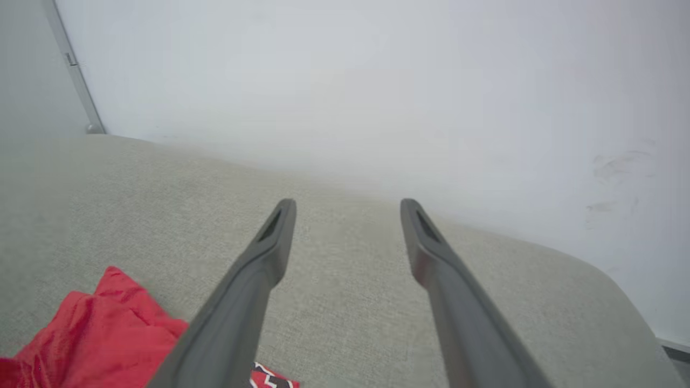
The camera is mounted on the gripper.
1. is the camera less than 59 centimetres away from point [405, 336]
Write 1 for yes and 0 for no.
1
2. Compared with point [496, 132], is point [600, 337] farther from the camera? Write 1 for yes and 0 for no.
0
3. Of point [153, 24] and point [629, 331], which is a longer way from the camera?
Point [153, 24].
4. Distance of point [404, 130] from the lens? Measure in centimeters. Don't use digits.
Fifty-five centimetres.
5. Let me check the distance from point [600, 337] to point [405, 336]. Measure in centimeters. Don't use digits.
Twenty-four centimetres.
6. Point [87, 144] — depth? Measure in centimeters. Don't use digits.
Fifty-one centimetres.
